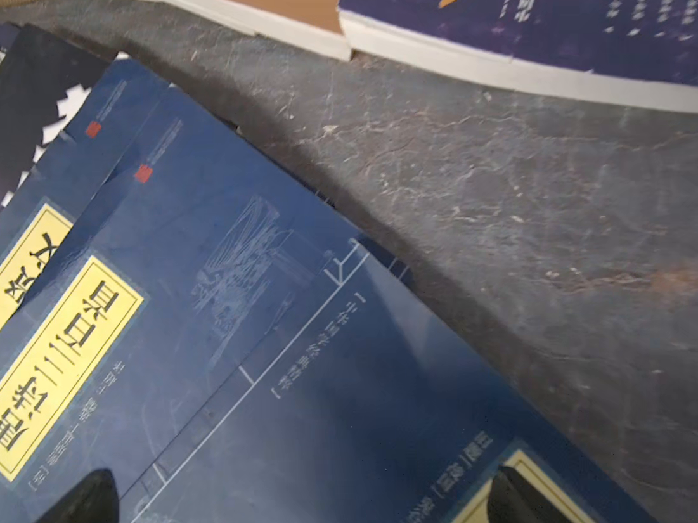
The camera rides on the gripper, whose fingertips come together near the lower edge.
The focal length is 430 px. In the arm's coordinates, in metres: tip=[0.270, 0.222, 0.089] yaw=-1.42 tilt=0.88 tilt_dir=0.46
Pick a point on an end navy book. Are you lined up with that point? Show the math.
End navy book: pixel (399, 404)
Where the gripper would land if lowered vertically: (365, 477)
Offset right in the picture ≈ 0.013 m
Offset up in the picture ≈ 0.022 m
Picture right, in the arm's axes = (cos(yaw), sin(yaw)) = (cos(-1.42), sin(-1.42)) = (0.150, -0.989)
Picture up, in the arm's axes = (-sin(yaw), cos(yaw)) = (0.989, 0.150)
Move = offset right · picture right + offset up · picture up = 0.013 · (0.150, -0.989) + 0.022 · (0.989, 0.150) = (0.024, -0.010) m
New position = tip + move = (0.270, 0.222) + (0.024, -0.010) = (0.294, 0.212) m
Length of the move = √(0.024² + (-0.010)²) = 0.026 m
Lined up (within 0.02 m)? 0.026 ≥ 0.02, so no
